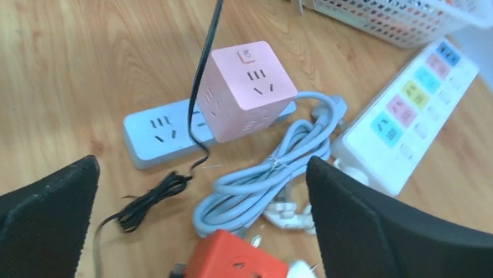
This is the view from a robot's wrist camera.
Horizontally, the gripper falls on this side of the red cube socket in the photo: left
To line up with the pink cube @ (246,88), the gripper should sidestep right.
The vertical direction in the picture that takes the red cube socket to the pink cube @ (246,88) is up.
